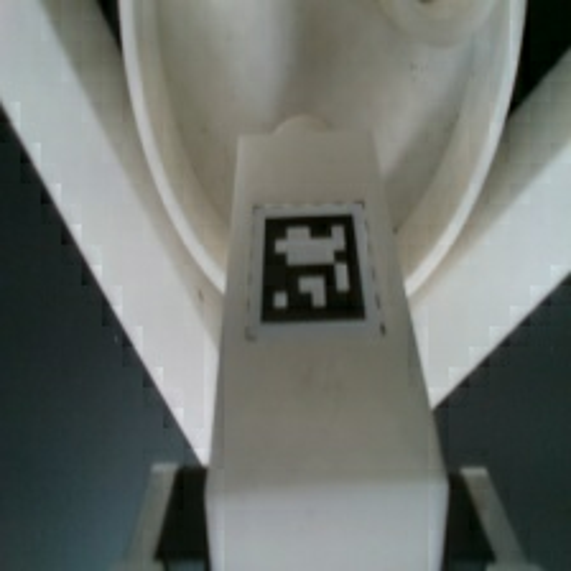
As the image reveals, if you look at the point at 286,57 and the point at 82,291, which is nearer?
the point at 286,57

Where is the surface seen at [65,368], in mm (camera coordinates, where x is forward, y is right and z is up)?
(163, -91, -20)

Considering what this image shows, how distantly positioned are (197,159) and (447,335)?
0.08 metres

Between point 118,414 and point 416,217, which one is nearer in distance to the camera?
point 416,217

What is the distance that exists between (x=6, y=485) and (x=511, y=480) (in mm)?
217

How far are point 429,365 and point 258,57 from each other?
0.07m

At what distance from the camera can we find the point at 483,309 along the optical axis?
0.385 feet

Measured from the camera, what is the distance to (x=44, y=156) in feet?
0.37

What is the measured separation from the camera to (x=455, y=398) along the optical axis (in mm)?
159

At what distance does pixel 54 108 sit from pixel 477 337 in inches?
4.93

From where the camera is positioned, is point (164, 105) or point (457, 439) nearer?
point (164, 105)

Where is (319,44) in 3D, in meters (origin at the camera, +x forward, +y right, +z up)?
(0.124, 0.009, 0.041)

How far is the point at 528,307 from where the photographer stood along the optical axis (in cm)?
11.6

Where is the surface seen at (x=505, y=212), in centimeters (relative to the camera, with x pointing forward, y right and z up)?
(11.1, 5.9, 1.1)

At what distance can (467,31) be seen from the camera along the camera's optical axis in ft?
0.36

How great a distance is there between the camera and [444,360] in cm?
12.2

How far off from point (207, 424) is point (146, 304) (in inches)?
1.15

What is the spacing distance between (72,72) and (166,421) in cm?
8.7

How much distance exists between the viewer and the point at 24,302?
0.16 m

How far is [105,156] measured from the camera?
11.3cm

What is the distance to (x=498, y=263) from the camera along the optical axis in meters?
0.11
